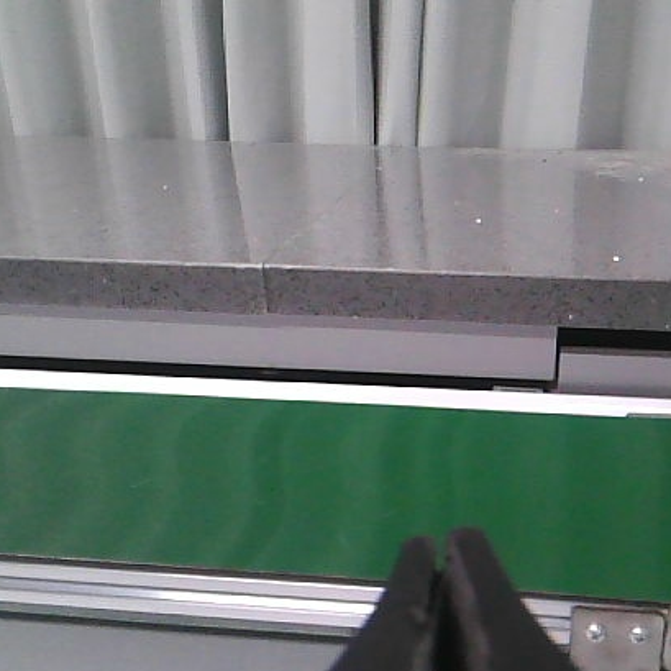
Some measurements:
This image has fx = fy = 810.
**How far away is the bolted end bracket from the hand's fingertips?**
205 millimeters

